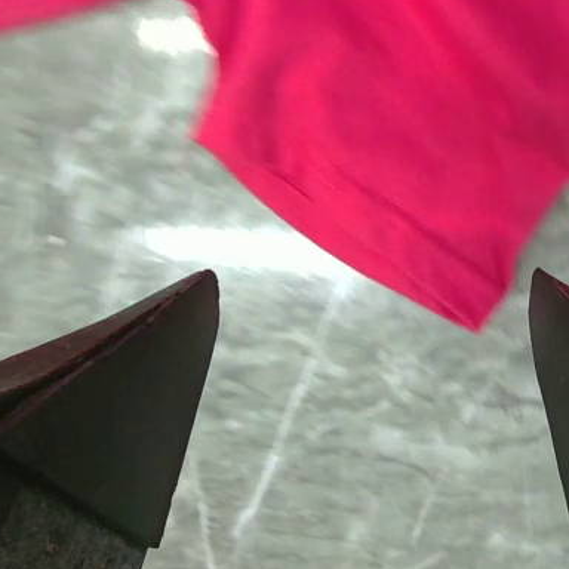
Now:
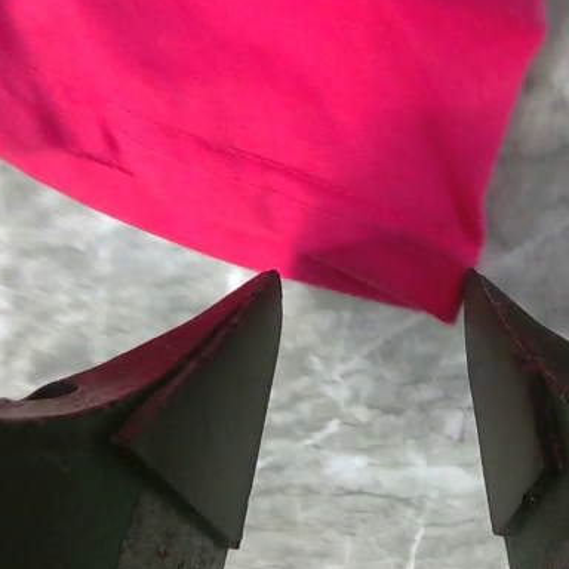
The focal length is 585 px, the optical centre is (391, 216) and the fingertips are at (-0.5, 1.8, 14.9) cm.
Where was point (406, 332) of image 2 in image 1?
[446, 340]
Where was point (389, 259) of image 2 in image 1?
[446, 287]
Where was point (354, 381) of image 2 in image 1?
[405, 372]
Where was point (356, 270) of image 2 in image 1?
[429, 287]
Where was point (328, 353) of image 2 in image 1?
[391, 348]
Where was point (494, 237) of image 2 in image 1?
[514, 283]
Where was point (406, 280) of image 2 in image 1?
[458, 300]
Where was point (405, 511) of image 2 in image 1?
[422, 480]
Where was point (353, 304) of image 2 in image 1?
[415, 314]
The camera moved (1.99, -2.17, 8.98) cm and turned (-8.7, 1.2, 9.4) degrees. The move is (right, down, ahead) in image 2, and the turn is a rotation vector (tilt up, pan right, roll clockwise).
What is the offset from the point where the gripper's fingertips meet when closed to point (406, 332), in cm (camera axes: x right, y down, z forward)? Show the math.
Same point in image 1: (446, 340)
Lens distortion: small
Corrected for the turn = (446, 340) rotated by (8.7, -1.2, -9.4) degrees = (445, 240)
Shift in y = 240 - 332 = -92 px
Pixels from centre = 240 - 216 = 24 px
Depth = (focal length × move down - pixels from centre × move ahead) / shift = (585 × (-2.17) - 24 × 8.98) / (-92) = (-1269.45 - 215.52) / (-92) = -1484.97 / (-92) = 16.1 cm
Right of the camera = (x - centre x) × depth / focal length = (406 - 391) × 16.1 / 585 = 0.4 cm
Down from the camera = (y - centre y) × depth / focal length = (332 - 216) × 16.1 / 585 = 3.2 cm
From the fingertips = (right, down, depth) - fingertips = (0.4, 3.2, 16.1) - (-0.5, 1.8, 14.9) = (0.9, 1.4, 1.2) cm
Between the fingers? no
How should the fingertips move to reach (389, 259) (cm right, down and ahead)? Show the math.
Same point in image 1: (446, 287)
Lens distortion: small
Corrected for the turn = (446, 287) rotated by (8.7, -1.2, -9.4) degrees = (437, 189)
Shift in y = 189 - 259 = -70 px
Pixels from centre = 189 - 216 = -27 px
Depth = (focal length × move down - pixels from centre × move ahead) / shift = (585 × (-2.17) - (-27) × 8.98) / (-70) = (-1269.45 - (-242.46)) / (-70) = -1026.99 / (-70) = 14.7 cm
Right of the camera = (x - centre x) × depth / focal length = (389 - 391) × 14.7 / 585 = -0.1 cm
Down from the camera = (y - centre y) × depth / focal length = (259 - 216) × 14.7 / 585 = 1.1 cm
From the fingertips = (right, down, depth) - fingertips = (-0.1, 1.1, 14.7) - (-0.5, 1.8, 14.9) = (0.4, -0.7, -0.2) cm
Between the fingers? yes
